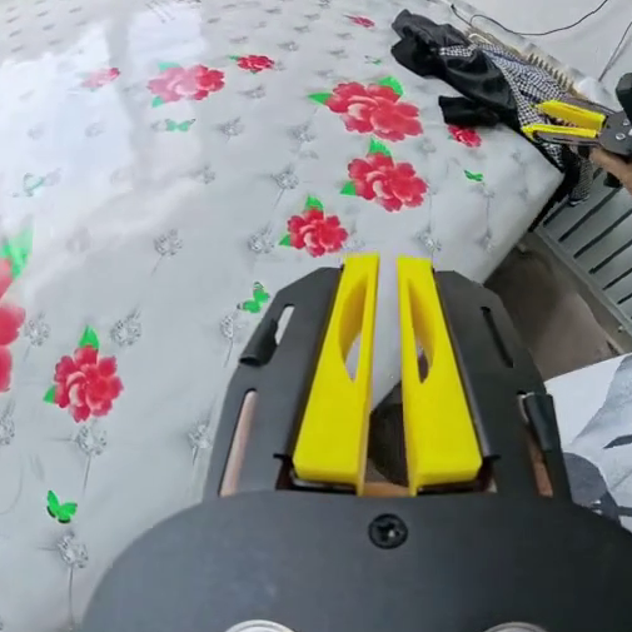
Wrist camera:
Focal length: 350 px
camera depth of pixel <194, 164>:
45 centimetres
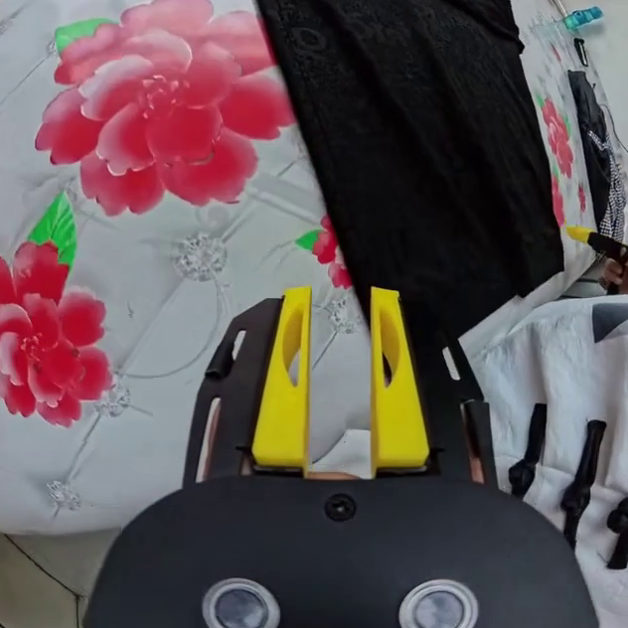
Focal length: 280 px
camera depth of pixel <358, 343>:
23 centimetres
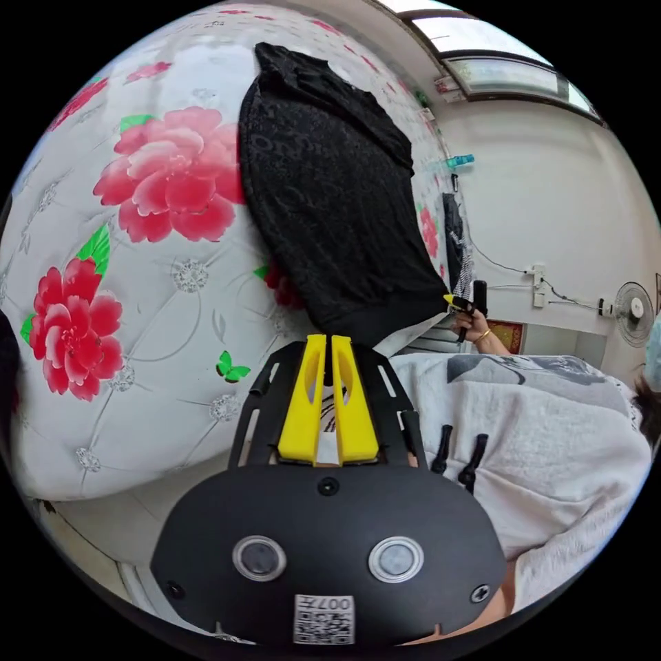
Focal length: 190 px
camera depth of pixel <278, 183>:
19 centimetres
